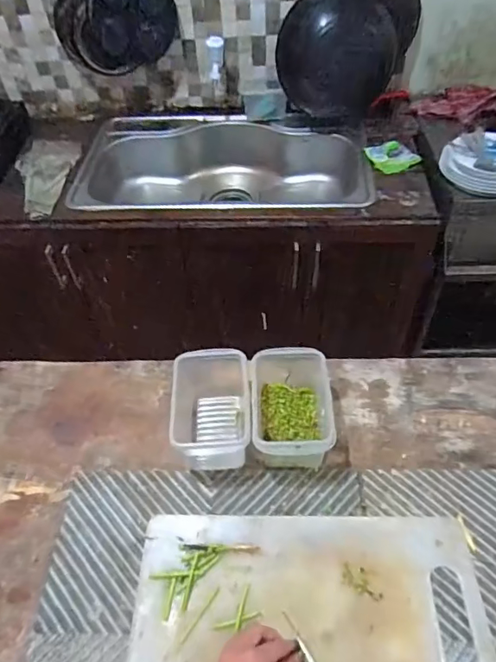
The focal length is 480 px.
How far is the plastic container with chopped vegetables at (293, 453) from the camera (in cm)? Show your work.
Edges: (293, 347), (293, 467)
Physical size ≈ 16.8 cm
Size in the image = 467 − 347 = 120 px
Depth = focal length × physical size ÷ size in the image = 480 × 16.8 ÷ 120 = 67.2 cm
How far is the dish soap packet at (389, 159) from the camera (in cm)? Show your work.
Edges: (373, 168), (419, 155)
Physical size ≈ 13.2 cm
Size in the image = √((419 − 373)² + (168 − 155)²) = 48 px
Depth = focal length × physical size ÷ size in the image = 480 × 13.2 ÷ 48 = 132.0 cm
